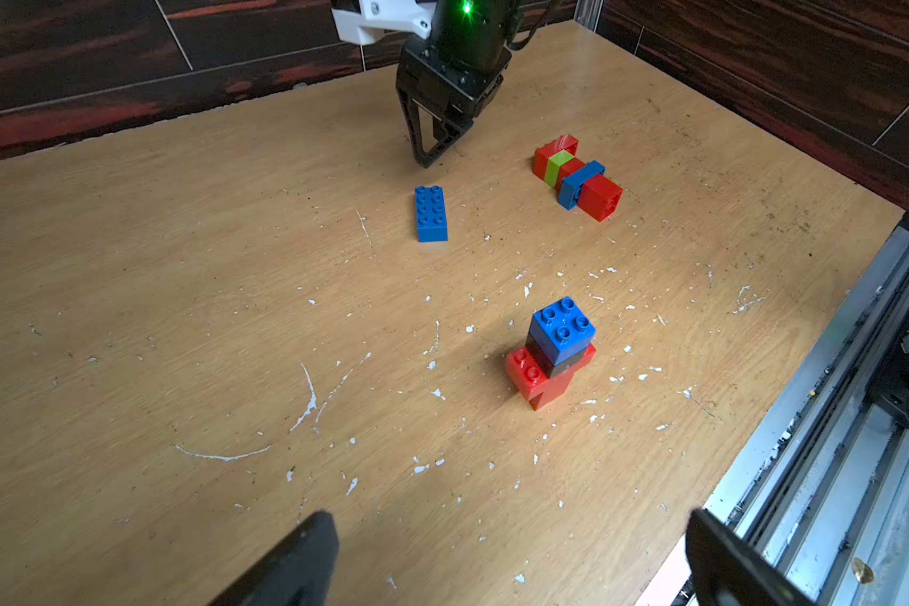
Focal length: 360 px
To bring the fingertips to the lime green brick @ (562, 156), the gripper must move 8 centimetres right, 6 centimetres up and 43 centimetres forward.
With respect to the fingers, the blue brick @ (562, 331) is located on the right.
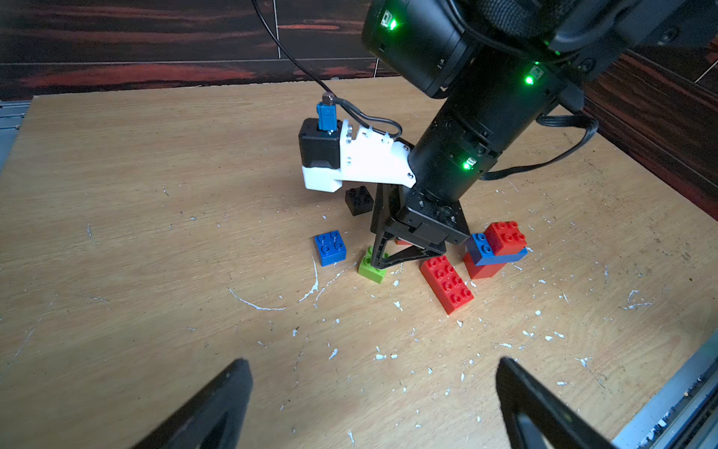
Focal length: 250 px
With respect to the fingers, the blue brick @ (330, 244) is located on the left.
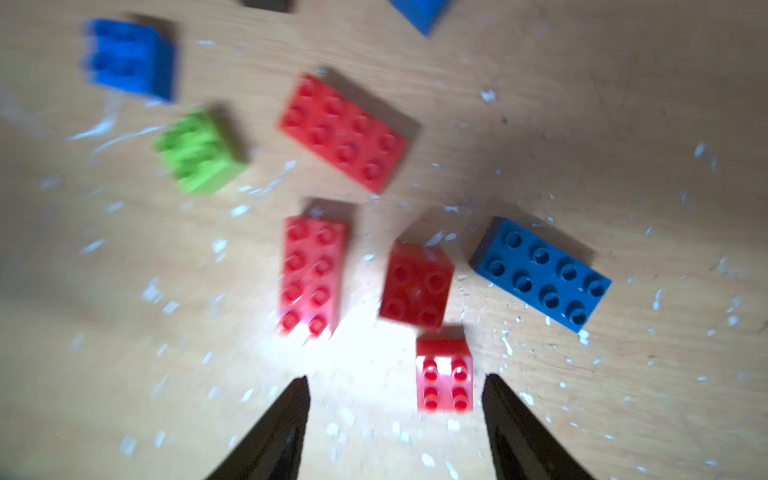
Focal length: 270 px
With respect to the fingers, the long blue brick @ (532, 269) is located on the right.
